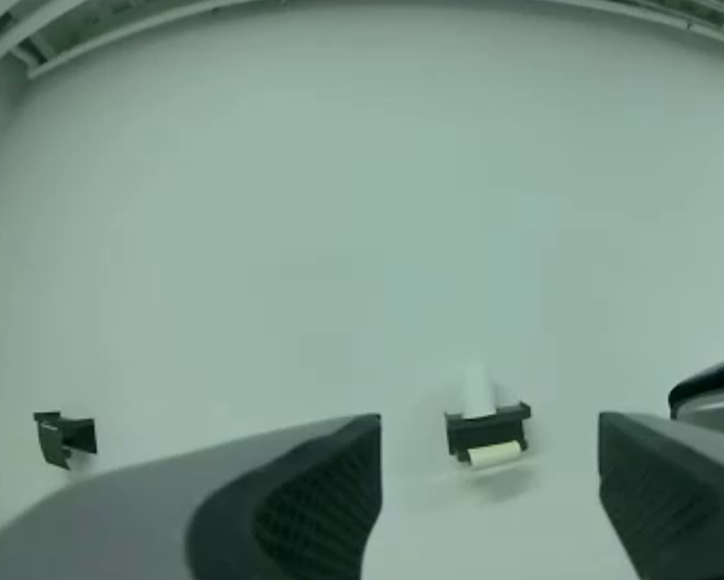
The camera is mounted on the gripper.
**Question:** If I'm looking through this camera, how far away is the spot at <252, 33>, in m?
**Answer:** 1.018

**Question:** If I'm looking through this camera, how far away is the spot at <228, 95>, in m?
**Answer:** 0.951

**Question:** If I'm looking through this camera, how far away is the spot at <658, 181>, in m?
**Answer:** 0.650

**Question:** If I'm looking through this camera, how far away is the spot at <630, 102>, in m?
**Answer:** 0.719

